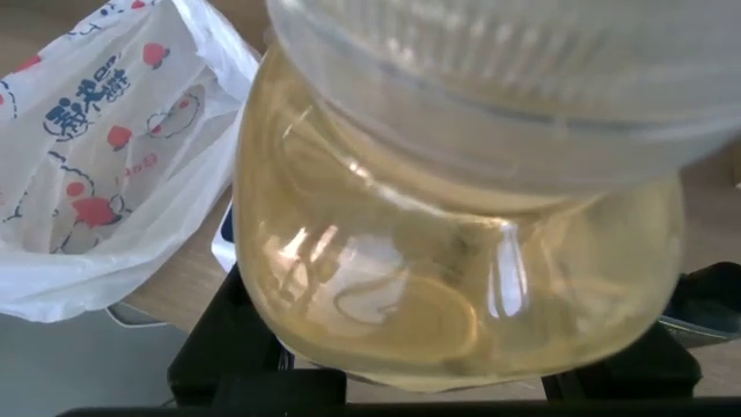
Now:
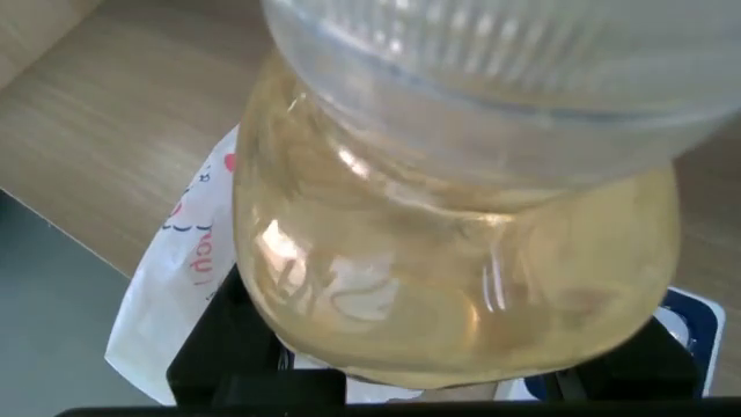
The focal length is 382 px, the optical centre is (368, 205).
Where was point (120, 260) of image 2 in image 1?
out of view
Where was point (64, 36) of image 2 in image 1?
out of view
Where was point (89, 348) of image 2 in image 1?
out of view
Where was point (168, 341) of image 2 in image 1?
out of view
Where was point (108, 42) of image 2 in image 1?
out of view
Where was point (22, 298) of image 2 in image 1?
out of view
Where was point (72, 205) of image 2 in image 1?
out of view
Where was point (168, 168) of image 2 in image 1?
out of view
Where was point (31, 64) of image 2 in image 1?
out of view
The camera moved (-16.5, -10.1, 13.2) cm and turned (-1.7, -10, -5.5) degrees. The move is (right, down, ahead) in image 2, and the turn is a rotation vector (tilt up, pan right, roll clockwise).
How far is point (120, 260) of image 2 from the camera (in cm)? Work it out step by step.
Match in image 1: out of view, so can't triangulate
Depth ≈ 36.7 cm
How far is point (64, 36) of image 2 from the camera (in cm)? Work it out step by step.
Match in image 1: out of view, so can't triangulate
Depth ≈ 53.7 cm
